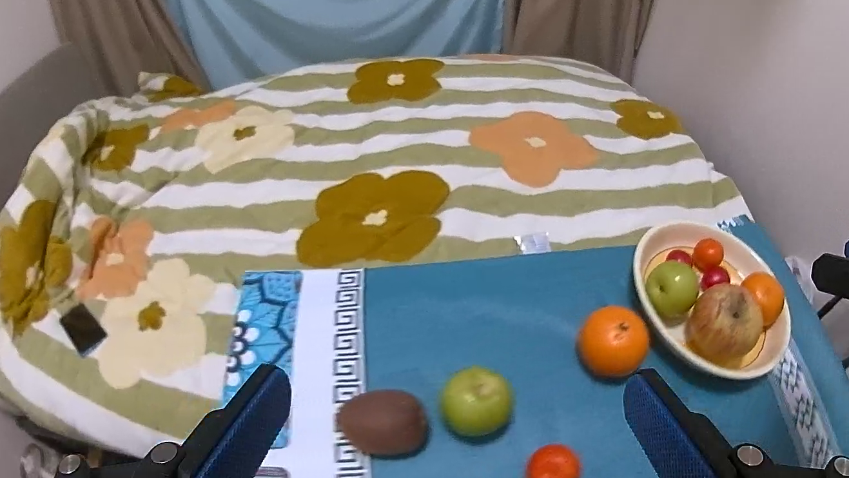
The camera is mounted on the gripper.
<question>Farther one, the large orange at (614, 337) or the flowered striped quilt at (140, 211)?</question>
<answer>My answer is the flowered striped quilt.</answer>
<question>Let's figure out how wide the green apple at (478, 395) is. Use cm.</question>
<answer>Approximately 4.9 centimetres.</answer>
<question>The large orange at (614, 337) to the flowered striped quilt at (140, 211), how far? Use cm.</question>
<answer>About 95.8 centimetres.</answer>
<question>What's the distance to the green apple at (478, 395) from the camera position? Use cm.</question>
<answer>That's 25.6 centimetres.</answer>
